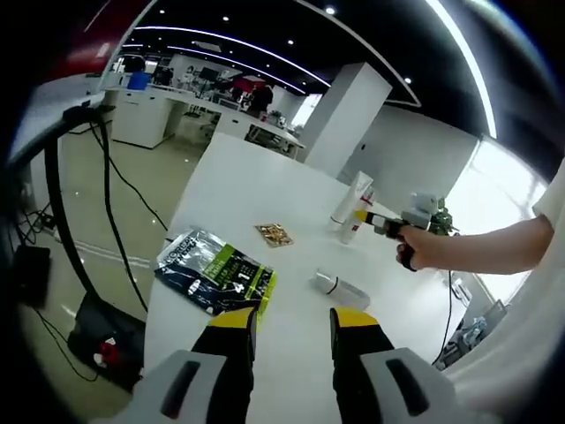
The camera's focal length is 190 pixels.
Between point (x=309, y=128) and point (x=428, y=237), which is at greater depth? point (x=309, y=128)
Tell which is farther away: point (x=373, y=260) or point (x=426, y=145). point (x=426, y=145)
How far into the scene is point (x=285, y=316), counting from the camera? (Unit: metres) 0.23
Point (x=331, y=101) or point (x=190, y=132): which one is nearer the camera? point (x=331, y=101)
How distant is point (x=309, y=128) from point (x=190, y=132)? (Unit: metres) 2.38
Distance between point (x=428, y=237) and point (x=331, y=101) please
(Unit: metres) 3.01
